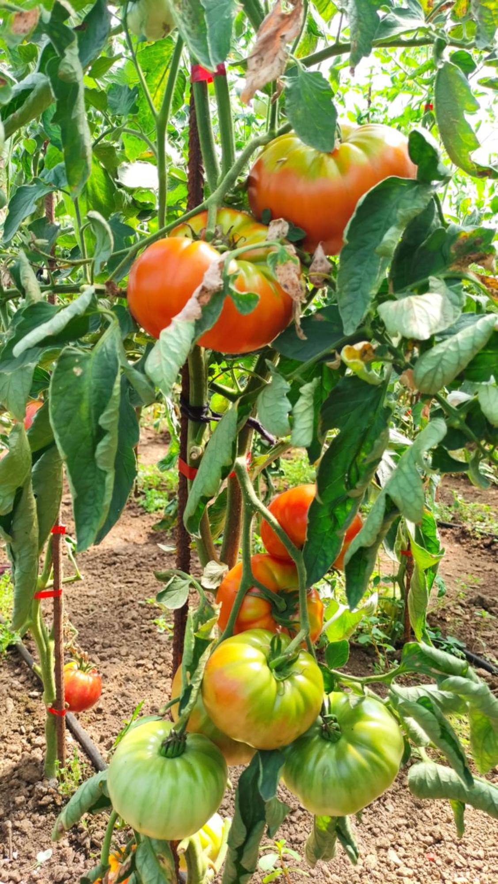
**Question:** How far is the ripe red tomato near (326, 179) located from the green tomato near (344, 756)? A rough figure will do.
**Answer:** 39 centimeters

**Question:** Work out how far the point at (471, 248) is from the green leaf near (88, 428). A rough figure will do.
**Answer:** 25 centimeters

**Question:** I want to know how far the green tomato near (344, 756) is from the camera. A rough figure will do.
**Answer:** 68 centimeters

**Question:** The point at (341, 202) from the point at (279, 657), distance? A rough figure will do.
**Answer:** 31 centimeters

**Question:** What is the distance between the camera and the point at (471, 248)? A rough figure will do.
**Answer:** 58 centimeters

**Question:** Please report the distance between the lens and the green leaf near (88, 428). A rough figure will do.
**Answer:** 58 centimeters

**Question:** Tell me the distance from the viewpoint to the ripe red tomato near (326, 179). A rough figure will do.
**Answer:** 63 centimeters

